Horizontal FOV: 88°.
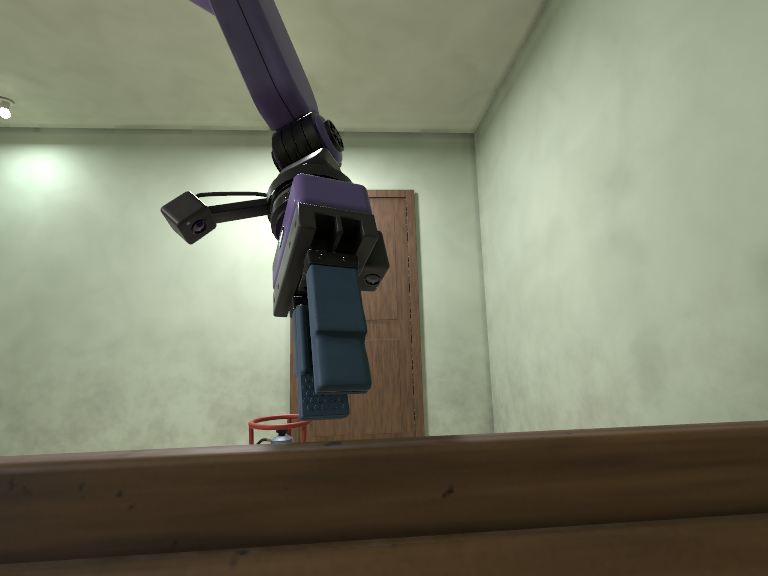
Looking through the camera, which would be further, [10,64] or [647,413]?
[10,64]

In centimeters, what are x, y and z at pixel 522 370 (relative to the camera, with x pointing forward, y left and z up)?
(252.1, -88.2, -52.5)

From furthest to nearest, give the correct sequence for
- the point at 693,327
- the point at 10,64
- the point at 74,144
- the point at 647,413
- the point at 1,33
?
the point at 74,144, the point at 10,64, the point at 1,33, the point at 647,413, the point at 693,327

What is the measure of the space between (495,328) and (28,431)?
3448mm

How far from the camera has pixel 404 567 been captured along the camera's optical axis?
141 millimetres

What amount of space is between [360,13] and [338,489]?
2.566m

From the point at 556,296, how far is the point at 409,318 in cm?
126.5

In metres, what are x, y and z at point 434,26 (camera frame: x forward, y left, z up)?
(2.274, -0.290, 1.502)

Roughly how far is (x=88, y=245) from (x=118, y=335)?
2.441ft

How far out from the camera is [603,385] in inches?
67.02

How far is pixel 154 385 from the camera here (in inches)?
115.06

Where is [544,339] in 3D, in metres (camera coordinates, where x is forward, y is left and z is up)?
(2.223, -0.901, -0.289)

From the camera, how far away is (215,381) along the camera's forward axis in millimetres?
2958

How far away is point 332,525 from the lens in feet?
0.505

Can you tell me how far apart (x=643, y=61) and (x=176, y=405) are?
333.5cm

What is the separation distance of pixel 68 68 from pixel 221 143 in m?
1.014

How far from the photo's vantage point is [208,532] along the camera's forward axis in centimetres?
15.0

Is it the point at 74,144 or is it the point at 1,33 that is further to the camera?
the point at 74,144

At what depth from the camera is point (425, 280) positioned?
3.196 metres

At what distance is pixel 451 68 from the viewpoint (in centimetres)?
262.2

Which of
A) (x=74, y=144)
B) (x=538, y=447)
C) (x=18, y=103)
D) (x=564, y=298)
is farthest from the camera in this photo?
(x=74, y=144)

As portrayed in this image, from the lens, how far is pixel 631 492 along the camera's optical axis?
164 millimetres
